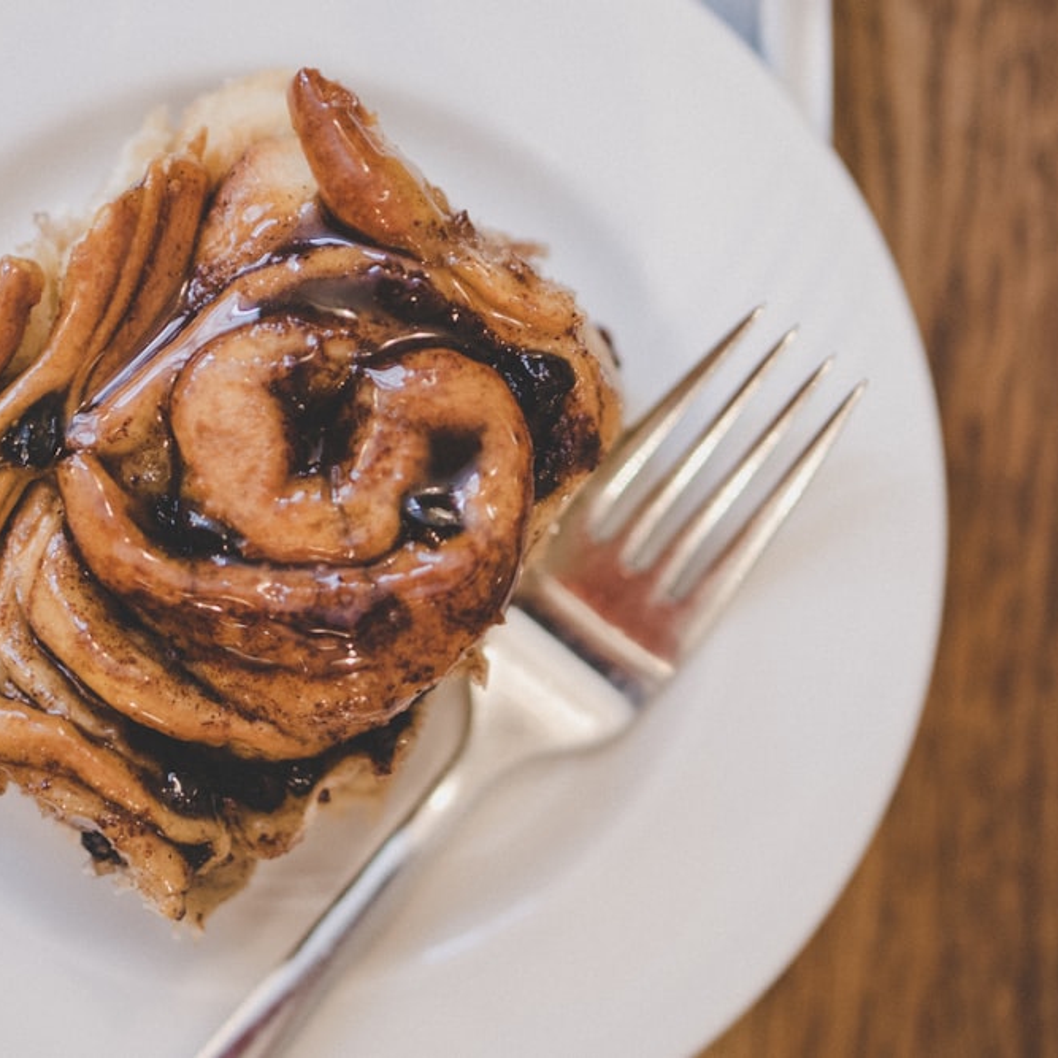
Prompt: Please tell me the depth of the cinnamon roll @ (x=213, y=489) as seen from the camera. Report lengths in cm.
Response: ~20.2 centimeters.

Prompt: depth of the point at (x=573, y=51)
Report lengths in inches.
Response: ~9.9 inches.

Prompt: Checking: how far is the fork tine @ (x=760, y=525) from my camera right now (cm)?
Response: ~24.3 centimeters.

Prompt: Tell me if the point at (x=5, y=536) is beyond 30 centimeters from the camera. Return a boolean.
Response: False

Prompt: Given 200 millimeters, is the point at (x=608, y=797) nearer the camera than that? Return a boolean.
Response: False

